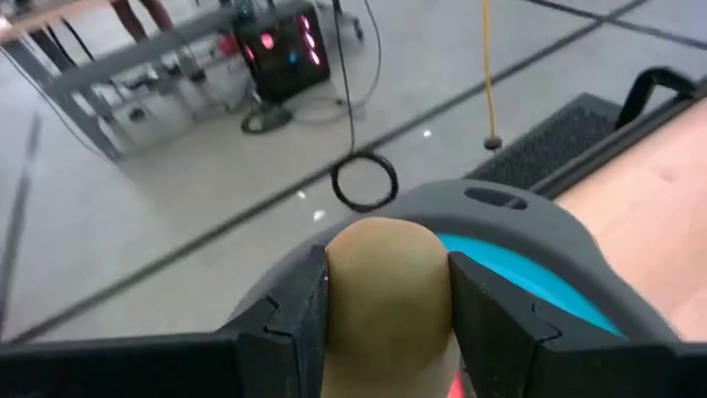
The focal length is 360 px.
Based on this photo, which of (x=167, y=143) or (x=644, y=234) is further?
(x=167, y=143)

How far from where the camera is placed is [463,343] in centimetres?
9.0

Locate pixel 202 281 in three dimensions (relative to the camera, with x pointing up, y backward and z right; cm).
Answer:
(-32.6, -147.9, -63.7)

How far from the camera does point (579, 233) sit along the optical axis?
17.0cm

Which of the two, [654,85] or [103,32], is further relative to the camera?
[103,32]

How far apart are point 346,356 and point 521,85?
220.2cm

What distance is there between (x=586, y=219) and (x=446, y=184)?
0.300 metres

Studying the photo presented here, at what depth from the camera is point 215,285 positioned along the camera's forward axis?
1454mm

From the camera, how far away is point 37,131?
8.976 ft

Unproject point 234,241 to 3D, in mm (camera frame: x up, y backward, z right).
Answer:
(-172, -1592, -541)

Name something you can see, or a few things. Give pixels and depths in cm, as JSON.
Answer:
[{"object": "tan oval fruit", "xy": [387, 249], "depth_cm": 9.5}]

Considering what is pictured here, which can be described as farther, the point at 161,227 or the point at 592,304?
the point at 161,227

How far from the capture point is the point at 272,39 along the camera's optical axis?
2096 mm

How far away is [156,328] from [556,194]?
57.82 inches

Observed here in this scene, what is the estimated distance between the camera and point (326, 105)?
2.185 metres

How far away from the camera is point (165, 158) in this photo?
2.143m

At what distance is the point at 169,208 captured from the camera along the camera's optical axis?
1.832m

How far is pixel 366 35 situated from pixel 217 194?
67.53 inches
